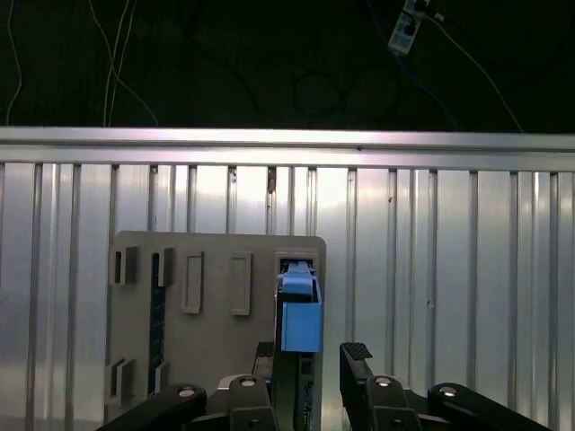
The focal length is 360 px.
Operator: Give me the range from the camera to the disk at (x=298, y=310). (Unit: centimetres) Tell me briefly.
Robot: Maybe 19.2 cm.
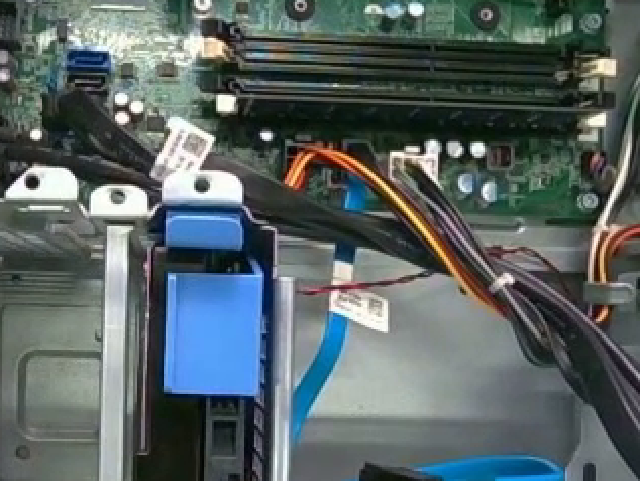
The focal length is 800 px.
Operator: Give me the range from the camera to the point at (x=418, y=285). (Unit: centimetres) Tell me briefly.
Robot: Maybe 34.7 cm.
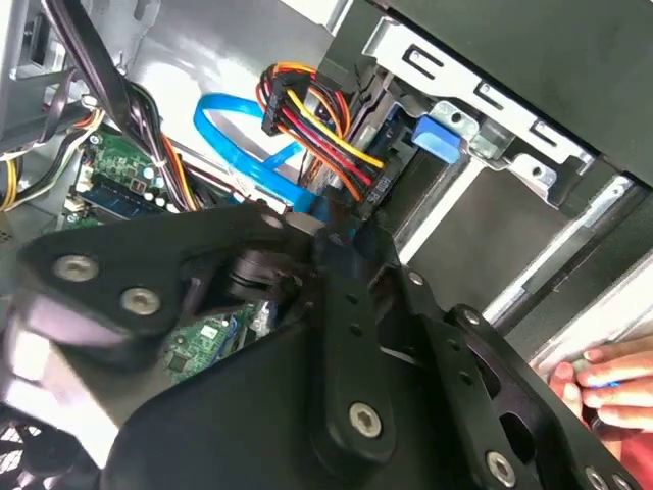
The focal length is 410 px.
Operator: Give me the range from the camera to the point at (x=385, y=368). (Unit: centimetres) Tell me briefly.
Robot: Maybe 7.8 cm.
